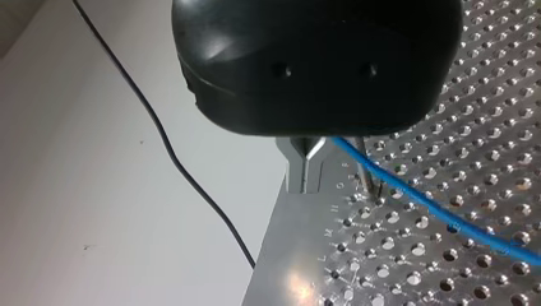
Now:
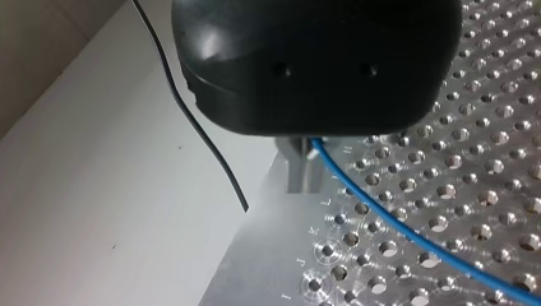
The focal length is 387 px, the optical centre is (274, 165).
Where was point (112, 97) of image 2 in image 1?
[61, 89]
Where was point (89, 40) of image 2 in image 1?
[26, 25]
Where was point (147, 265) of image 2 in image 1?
[122, 264]
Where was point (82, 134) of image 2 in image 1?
[32, 131]
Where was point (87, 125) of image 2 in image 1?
[36, 121]
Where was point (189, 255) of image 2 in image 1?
[164, 251]
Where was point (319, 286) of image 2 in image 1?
out of view
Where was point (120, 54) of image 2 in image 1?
[62, 41]
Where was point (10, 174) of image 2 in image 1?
out of view
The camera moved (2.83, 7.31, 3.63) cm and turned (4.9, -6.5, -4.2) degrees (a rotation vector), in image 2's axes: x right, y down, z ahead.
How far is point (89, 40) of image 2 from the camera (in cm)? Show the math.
Same point in image 1: (26, 25)
Lens distortion: small
Without the rotation = (26, 25) rotated by (-4.9, 6.5, 4.2) degrees = (98, 54)
Disparity in y = 54 - 40 = 14 px
Pixels from centre = 54 - 165 = -111 px
Depth = (focal length × move down - pixels from centre × move ahead) / disparity = (387 × 7.31 - (-111) × 3.63) / 14 = (2828.97 - (-402.93)) / 14 = 3231.9 / 14 = 230.8 cm
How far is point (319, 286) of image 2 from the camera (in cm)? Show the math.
Same point in image 1: out of view, so can't triangulate
Depth ≈ 20.4 cm
